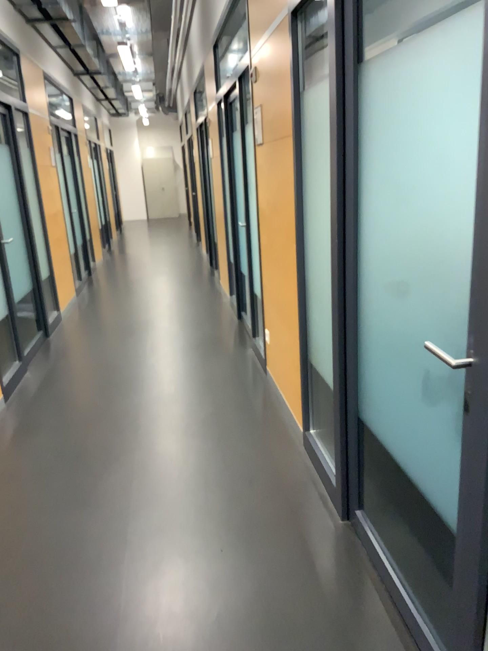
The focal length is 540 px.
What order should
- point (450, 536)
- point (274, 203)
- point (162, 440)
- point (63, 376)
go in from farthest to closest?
point (63, 376) → point (162, 440) → point (274, 203) → point (450, 536)

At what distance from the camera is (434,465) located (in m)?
1.46

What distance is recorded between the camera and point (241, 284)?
448 centimetres

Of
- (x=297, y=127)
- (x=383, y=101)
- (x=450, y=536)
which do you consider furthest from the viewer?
(x=297, y=127)

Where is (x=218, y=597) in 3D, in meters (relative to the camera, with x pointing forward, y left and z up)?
(1.90, 0.08, -0.97)

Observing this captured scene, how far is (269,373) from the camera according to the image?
3506 mm

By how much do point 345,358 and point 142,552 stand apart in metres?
1.10

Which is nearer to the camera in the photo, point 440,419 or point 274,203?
point 440,419

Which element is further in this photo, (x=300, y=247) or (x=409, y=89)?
(x=300, y=247)

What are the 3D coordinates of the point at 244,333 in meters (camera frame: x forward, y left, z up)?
(4.57, -0.01, -0.12)

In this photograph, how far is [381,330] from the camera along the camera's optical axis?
1775 mm

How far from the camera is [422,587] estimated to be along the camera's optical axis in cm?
182

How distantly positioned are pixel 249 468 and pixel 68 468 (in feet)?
3.04

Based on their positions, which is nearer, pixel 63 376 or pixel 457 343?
pixel 457 343

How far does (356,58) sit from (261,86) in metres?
1.51

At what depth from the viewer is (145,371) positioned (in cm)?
403

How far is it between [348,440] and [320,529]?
37 cm

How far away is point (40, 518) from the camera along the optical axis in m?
2.39

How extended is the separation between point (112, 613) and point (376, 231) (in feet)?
5.10

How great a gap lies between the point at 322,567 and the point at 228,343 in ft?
8.83

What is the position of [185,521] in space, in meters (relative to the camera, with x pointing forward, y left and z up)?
(2.31, 0.24, -0.86)

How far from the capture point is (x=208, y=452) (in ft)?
9.39

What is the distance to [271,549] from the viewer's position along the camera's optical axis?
211 centimetres
